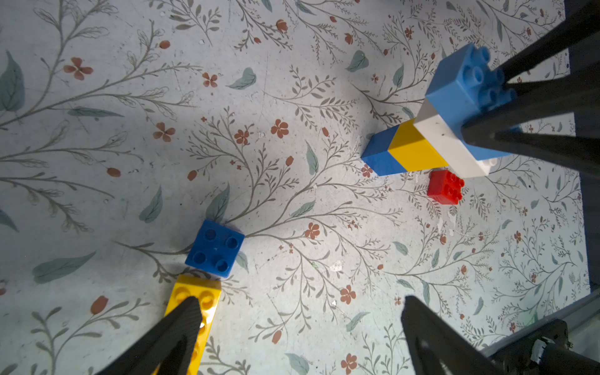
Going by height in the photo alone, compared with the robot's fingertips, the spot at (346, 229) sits higher.
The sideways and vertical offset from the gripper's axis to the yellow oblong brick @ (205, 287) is 67 mm left and 39 mm down.
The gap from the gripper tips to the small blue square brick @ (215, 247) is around 84 mm.
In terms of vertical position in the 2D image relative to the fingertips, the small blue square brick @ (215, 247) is further up.
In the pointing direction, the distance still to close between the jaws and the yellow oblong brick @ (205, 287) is 42 mm.
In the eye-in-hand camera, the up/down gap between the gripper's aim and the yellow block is 39 mm up.
